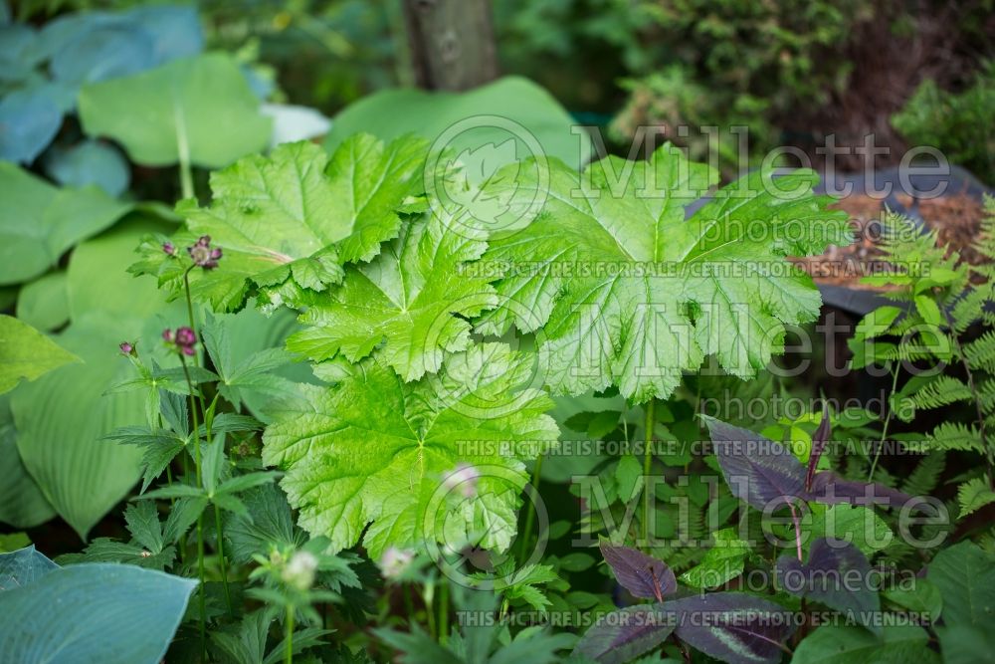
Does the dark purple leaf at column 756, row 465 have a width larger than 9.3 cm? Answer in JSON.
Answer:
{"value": false}
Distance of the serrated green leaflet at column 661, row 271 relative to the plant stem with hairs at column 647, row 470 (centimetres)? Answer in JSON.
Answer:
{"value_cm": 18.0}
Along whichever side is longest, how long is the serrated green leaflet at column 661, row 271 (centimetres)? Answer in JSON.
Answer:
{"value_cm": 31.8}
